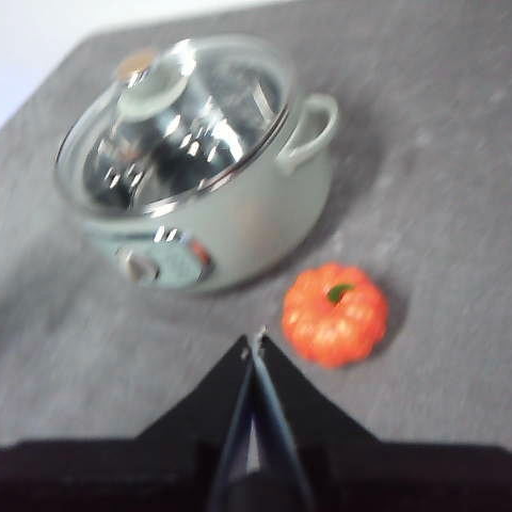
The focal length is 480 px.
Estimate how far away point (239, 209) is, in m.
0.381
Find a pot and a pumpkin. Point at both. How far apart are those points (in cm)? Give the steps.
Pot: at (225, 229), depth ~ 38.8 cm
Pumpkin: at (335, 314), depth ~ 35.7 cm
Difference across the image ~ 10.5 cm
Depth difference = 38.8 - 35.7 = 3.1 cm
Total distance = sqrt(difference across the image**2 + depth difference**2) = sqrt(10.5**2 + 3.1**2) = 10.9 cm
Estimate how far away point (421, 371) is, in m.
0.361
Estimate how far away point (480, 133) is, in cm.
47.3
